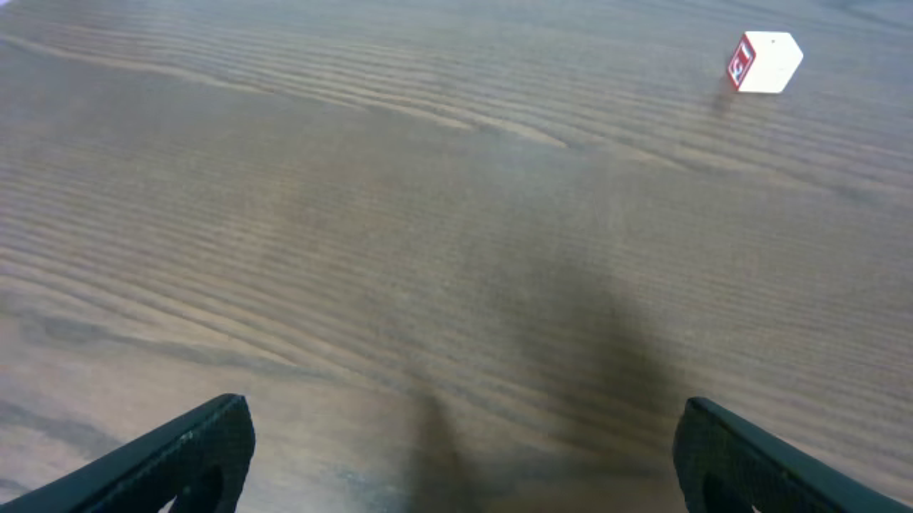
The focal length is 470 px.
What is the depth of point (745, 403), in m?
0.199
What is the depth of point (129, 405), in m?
0.200
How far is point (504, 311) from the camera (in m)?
0.226
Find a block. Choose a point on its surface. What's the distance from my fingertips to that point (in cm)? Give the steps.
Where the fingertips would meet: pixel (455, 421), depth: about 9.5 cm
Block: pixel (765, 59), depth: about 30.5 cm
Forward = object depth - fingertip depth = 30.5 - 9.5 = 21.0 cm
Right of the fingertips: about 20.4 cm
Down from the fingertips: about -16.6 cm
Distance = sqrt(forward^2 + right^2 + down^2) = sqrt(21.0^2 + 20.4^2 + (-16.6)^2) = 33.7 cm
